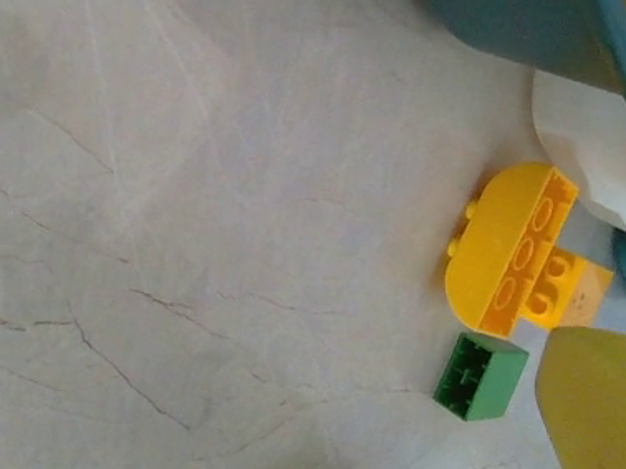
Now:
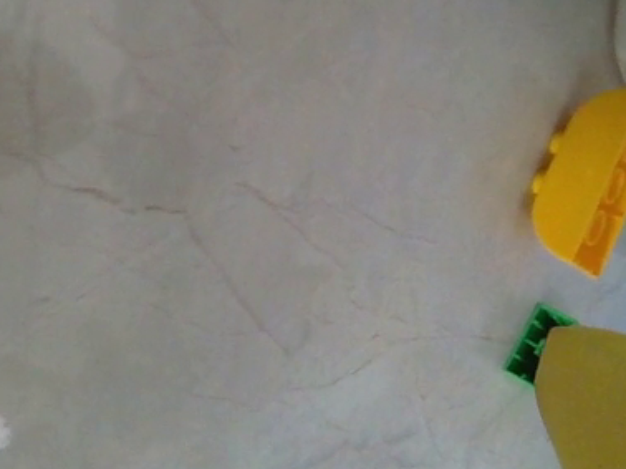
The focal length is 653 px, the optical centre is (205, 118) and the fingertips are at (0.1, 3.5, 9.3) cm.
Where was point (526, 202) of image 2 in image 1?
[441, 265]
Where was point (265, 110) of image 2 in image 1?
[155, 222]
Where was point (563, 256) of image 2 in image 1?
[469, 321]
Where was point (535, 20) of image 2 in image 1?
[444, 103]
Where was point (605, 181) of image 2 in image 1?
[512, 251]
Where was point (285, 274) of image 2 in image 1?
[183, 361]
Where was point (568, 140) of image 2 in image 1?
[482, 208]
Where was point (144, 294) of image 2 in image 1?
[37, 397]
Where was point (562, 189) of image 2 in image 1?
[472, 256]
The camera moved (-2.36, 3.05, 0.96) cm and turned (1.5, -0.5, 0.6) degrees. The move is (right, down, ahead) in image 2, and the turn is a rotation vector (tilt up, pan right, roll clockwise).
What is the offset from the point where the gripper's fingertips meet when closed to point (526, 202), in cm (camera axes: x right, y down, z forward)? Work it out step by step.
Same point in image 1: (441, 265)
Lens distortion: small
Without the rotation = (441, 265) rotated by (-1.5, 0.5, -0.6) degrees = (451, 281)
Disparity in y = 281 − 202 = 79 px
Pixels from centre = 281 − 118 = 163 px
Depth = (focal length × move down − pixels from centre × move ahead) ÷ disparity = (653 × 3.05 − 163 × 0.96) ÷ 79 = (1991.65 − 156.48) ÷ 79 = 1835.17 ÷ 79 = 23.2 cm
Right of the camera = (x − centre x) × depth ÷ focal length = (526 − 205) × 23.2 ÷ 653 = 11.4 cm
Down from the camera = (y − centre y) × depth ÷ focal length = (202 − 118) × 23.2 ÷ 653 = 3.0 cm
From the fingertips = (right, down, depth) − fingertips = (11.4, 3.0, 23.2) − (0.1, 3.5, 9.3) = (11.3, -0.5, 13.9) cm
Between the fingers? no
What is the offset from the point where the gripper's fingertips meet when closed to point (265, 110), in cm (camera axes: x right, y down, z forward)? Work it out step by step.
Same point in image 1: (155, 222)
Lens distortion: small
Without the rotation = (155, 222) rotated by (-1.5, 0.5, -0.6) degrees = (162, 240)
Disparity in y = 240 − 110 = 130 px
Pixels from centre = 240 − 118 = 122 px
Depth = (focal length × move down − pixels from centre × move ahead) ÷ disparity = (653 × 3.05 − 122 × 0.96) ÷ 130 = (1991.65 − 117.12) ÷ 130 = 1874.53 ÷ 130 = 14.4 cm
Right of the camera = (x − centre x) × depth ÷ focal length = (265 − 205) × 14.4 ÷ 653 = 1.3 cm
Down from the camera = (y − centre y) × depth ÷ focal length = (110 − 118) × 14.4 ÷ 653 = -0.2 cm
From the fingertips = (right, down, depth) − fingertips = (1.3, -0.2, 14.4) − (0.1, 3.5, 9.3) = (1.2, -3.7, 5.1) cm
Between the fingers? no
